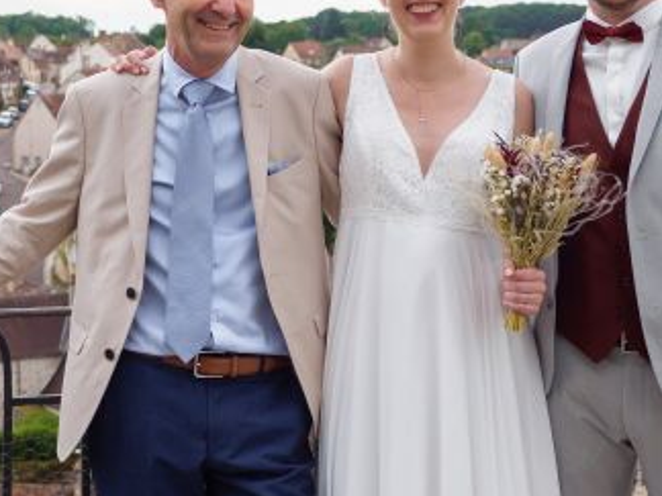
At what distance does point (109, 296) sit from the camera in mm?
3398

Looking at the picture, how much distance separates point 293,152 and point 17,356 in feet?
131

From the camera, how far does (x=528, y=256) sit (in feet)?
10.9

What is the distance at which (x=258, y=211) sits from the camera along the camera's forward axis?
338 centimetres

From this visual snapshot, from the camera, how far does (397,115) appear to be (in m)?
3.67

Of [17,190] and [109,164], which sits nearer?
[109,164]

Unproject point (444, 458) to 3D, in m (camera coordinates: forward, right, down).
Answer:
(3.49, 0.30, 0.55)

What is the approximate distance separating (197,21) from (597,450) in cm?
152

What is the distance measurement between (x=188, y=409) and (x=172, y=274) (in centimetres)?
33

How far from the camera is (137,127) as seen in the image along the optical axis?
11.3 ft

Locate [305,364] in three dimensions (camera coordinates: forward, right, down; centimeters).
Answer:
(343, -6, 30)

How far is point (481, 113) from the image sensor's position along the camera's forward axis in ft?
12.0

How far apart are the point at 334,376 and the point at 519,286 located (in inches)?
22.7

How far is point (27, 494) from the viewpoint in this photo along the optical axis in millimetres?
32765

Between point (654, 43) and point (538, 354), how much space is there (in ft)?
2.89

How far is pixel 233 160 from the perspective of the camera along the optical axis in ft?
11.3

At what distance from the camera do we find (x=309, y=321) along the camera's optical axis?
3440 mm

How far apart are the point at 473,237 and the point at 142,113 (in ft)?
3.05

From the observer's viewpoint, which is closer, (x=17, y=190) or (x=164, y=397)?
(x=164, y=397)

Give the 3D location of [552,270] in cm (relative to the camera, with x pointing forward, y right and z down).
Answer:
(351, 58, 6)
